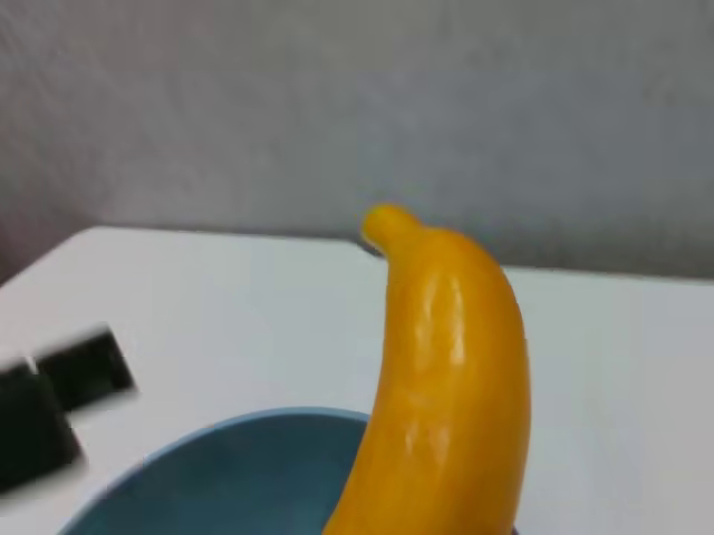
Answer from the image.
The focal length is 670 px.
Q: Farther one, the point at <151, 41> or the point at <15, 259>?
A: The point at <15, 259>.
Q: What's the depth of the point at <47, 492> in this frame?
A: 478 mm.
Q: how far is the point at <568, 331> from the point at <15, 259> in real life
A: 854 mm.
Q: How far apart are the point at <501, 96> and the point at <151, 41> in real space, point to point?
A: 339 mm.
